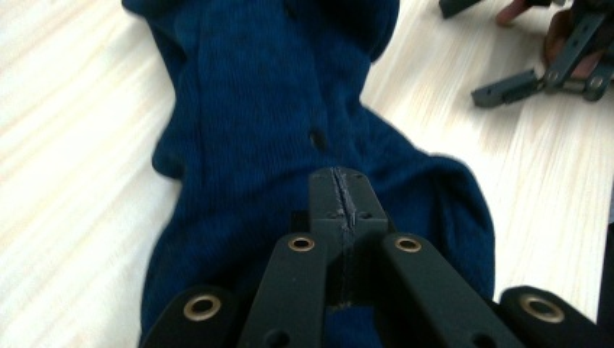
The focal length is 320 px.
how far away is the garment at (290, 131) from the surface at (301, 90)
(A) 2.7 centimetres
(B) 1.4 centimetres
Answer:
(A) 2.7 centimetres
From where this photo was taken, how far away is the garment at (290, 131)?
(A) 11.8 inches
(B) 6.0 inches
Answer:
(B) 6.0 inches
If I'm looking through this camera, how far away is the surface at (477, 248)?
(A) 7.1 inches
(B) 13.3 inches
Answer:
(A) 7.1 inches
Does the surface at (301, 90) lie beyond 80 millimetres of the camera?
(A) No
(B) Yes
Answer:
(B) Yes
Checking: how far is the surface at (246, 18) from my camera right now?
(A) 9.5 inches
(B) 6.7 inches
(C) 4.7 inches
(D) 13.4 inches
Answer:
(B) 6.7 inches
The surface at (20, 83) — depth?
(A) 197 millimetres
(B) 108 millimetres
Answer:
(A) 197 millimetres
